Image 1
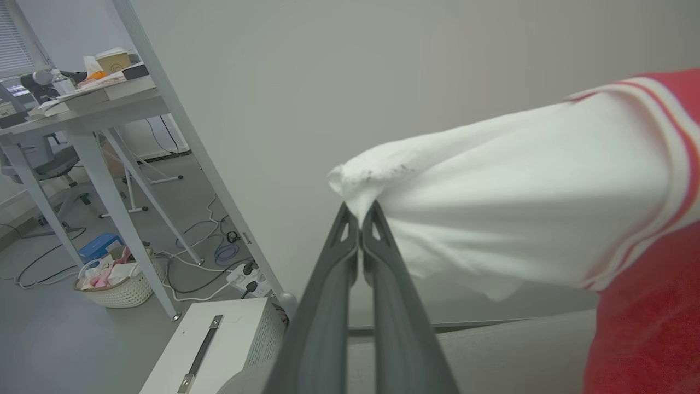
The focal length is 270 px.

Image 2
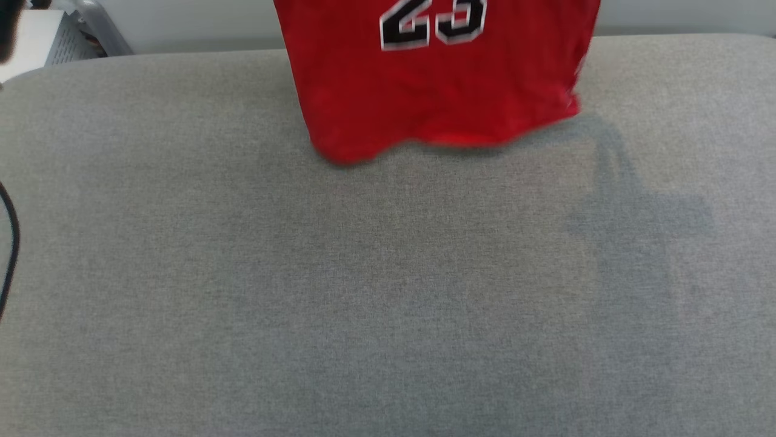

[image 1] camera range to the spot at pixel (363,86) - 0.37 meters
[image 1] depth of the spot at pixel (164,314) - 0.98 meters
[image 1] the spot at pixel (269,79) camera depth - 0.38 meters
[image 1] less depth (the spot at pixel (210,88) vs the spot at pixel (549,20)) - the spot at pixel (549,20)
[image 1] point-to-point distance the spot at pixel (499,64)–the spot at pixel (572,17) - 0.09 meters
